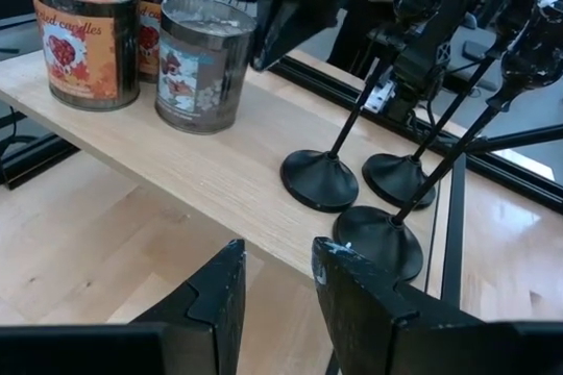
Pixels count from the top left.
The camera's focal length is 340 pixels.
**What's the distance to the candle stick holder seen at (375,232) from the camera position, in inches?**
9.4

**How far apart sideways are the gripper tips and the candle stick holder seen at (375,232), and in what direction, in inches? Positive means right.**
+3.2

**Required end-effector translation to the orange-filled jar seen at (89,27), in inches? Count right and up and forward as positive.**
[-4.8, +3.3, +6.4]

